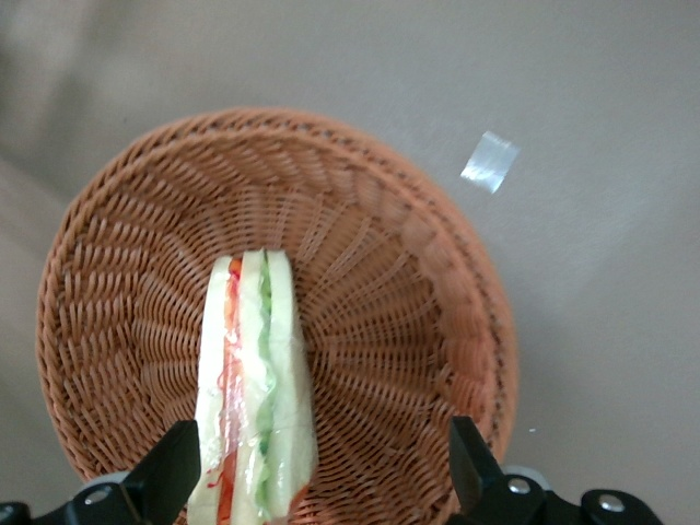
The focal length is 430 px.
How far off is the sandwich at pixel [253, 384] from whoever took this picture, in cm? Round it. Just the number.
21

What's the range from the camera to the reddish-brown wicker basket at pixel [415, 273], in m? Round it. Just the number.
0.27

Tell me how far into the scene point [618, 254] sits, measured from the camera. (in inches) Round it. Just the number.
10

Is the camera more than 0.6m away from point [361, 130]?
Nope

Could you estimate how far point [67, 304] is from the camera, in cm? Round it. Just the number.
27

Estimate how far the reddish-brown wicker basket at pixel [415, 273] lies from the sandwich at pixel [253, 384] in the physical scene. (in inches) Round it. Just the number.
5

